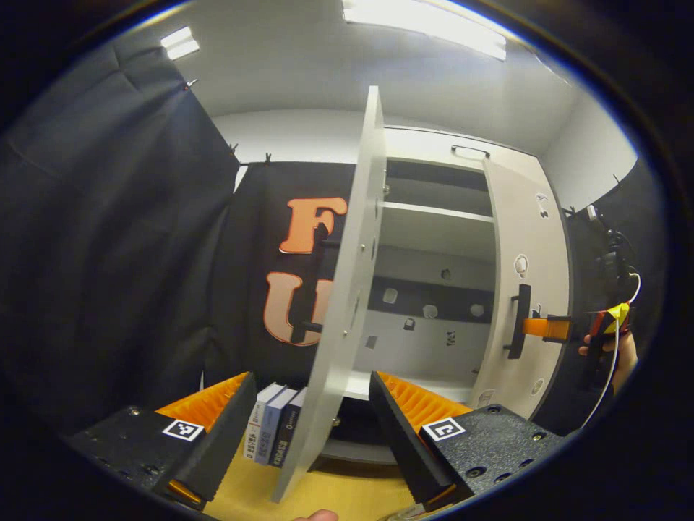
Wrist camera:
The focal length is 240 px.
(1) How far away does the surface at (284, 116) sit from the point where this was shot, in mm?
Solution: 1696 mm or so.
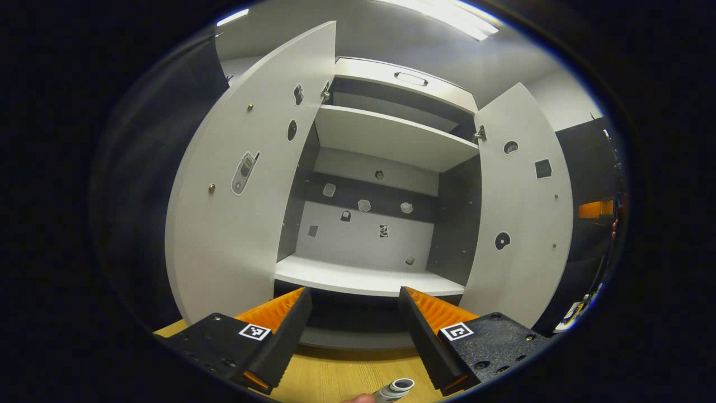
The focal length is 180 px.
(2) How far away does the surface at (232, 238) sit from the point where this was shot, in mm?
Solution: 162 mm or so.
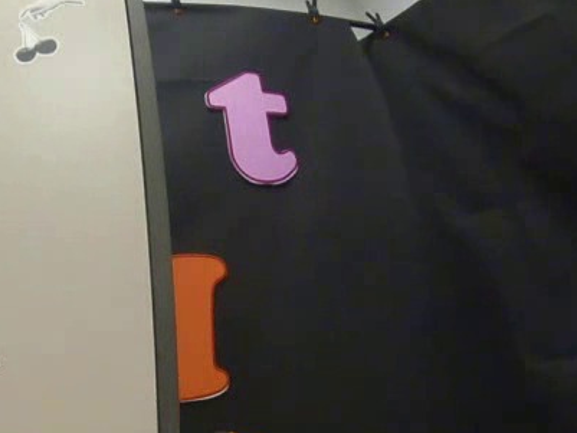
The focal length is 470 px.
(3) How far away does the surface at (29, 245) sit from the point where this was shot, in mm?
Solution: 286 mm or so.
